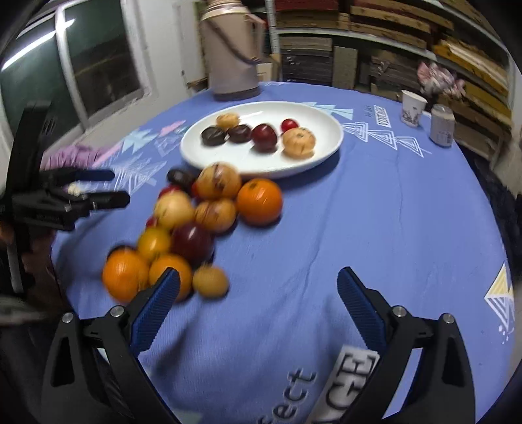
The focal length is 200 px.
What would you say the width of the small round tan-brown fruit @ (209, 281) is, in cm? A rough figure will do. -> Somewhere near 3 cm.
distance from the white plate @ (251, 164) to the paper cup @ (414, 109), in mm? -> That's roughly 448 mm.
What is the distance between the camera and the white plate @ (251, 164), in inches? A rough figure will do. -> Somewhere near 11 in.
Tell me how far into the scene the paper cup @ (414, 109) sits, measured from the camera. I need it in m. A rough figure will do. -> The paper cup @ (414, 109) sits about 0.33 m away.
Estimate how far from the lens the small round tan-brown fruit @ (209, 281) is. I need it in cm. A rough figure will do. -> Close to 15 cm.
